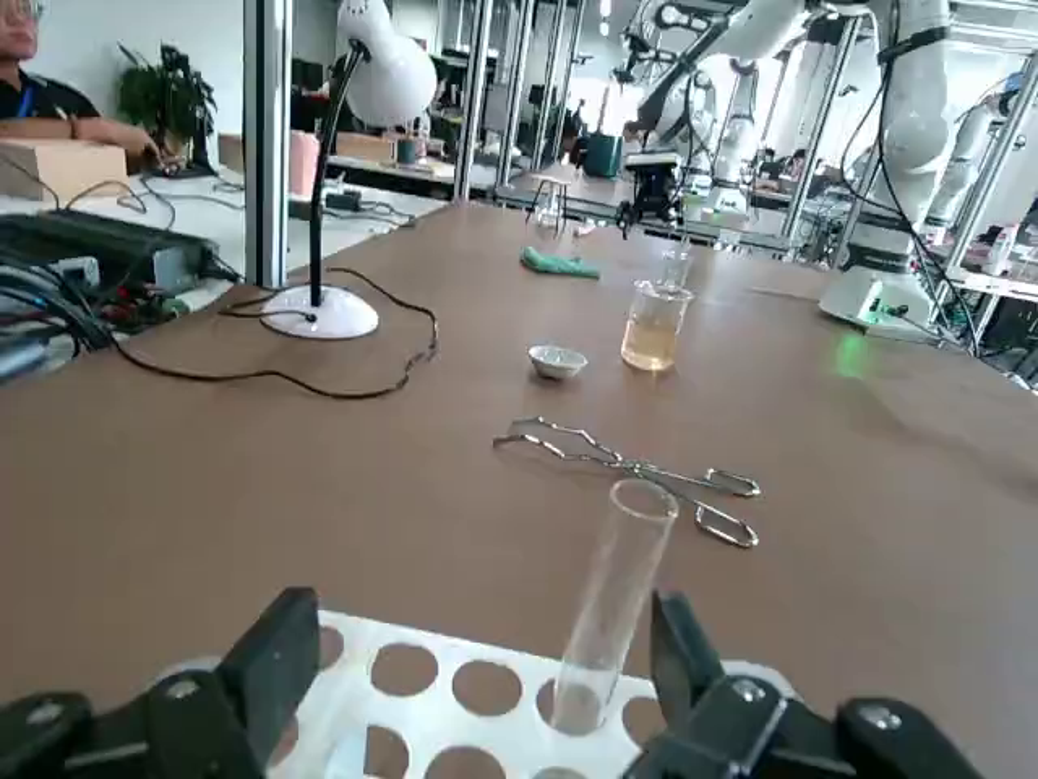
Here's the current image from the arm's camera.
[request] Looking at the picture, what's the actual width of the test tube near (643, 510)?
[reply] 1.6 cm
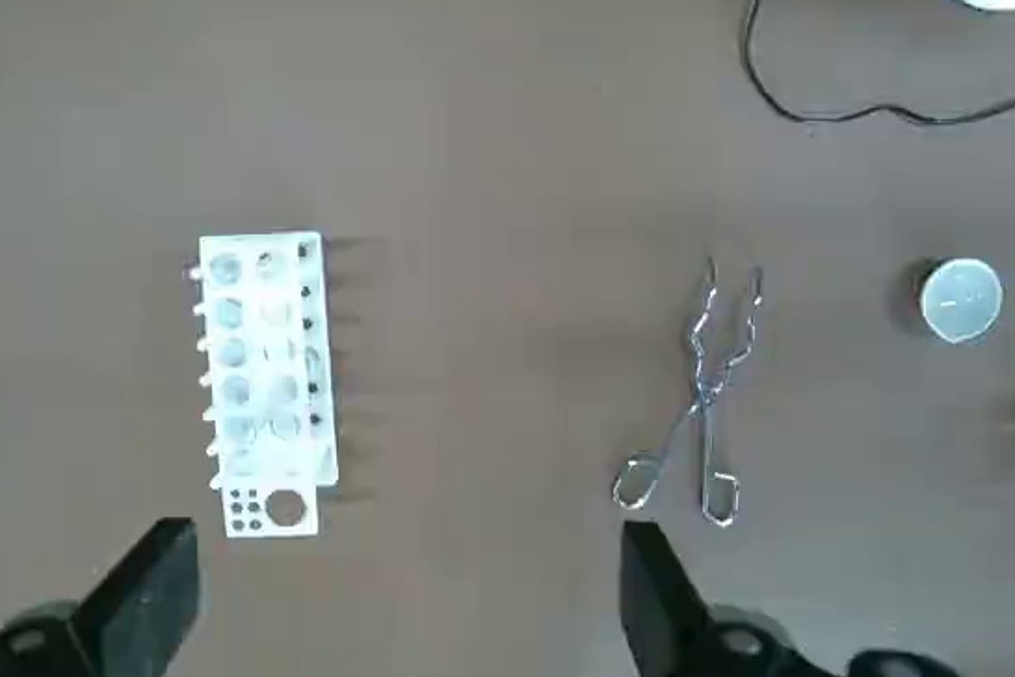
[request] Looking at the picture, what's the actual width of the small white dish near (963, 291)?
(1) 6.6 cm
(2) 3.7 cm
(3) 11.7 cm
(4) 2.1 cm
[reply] 1
